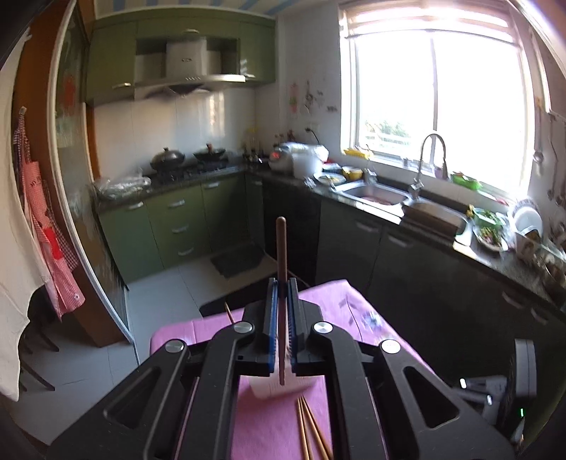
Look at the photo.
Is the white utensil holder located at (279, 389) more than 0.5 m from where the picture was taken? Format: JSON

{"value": false}

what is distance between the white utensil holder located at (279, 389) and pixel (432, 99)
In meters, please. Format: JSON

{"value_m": 1.68}

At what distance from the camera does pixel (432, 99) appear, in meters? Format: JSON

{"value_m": 0.98}

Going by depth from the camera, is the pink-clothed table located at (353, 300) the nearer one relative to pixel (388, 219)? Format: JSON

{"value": true}

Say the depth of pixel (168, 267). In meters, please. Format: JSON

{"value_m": 1.74}

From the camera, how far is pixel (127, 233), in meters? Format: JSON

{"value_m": 1.39}

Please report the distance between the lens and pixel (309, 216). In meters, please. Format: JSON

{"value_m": 1.33}

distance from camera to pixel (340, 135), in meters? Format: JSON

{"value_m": 1.58}

